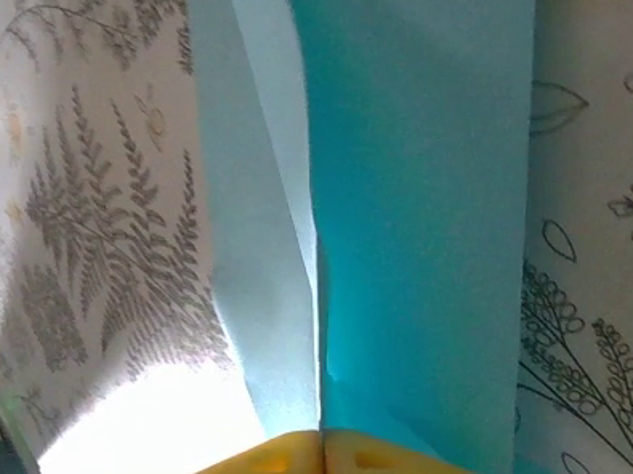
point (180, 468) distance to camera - 21.0 cm.
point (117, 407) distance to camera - 24.1 cm.
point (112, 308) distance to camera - 22.5 cm.
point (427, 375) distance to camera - 11.5 cm.
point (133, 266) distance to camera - 20.5 cm.
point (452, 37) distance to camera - 9.8 cm.
